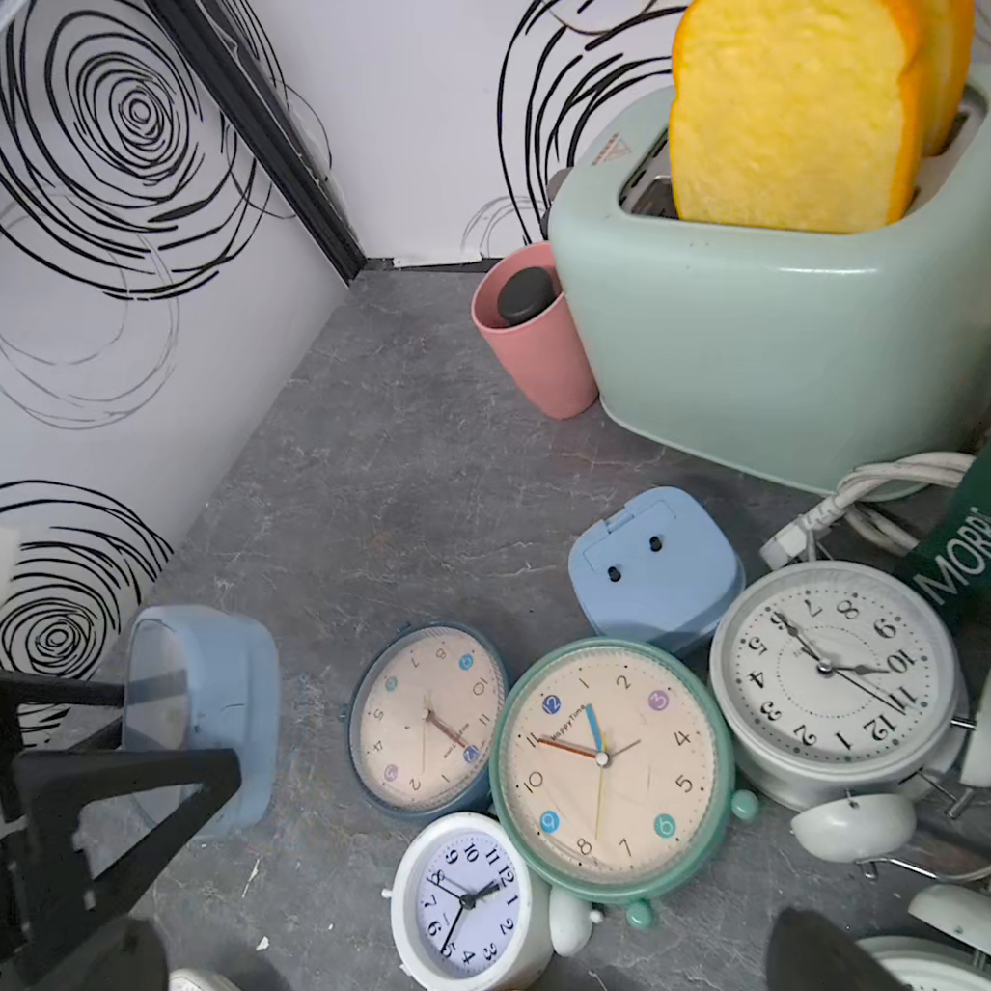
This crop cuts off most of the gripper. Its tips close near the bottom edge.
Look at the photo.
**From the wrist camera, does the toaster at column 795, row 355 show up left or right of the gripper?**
Going by the photo, right.

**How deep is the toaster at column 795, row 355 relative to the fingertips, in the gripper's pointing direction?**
About 26.1 cm.

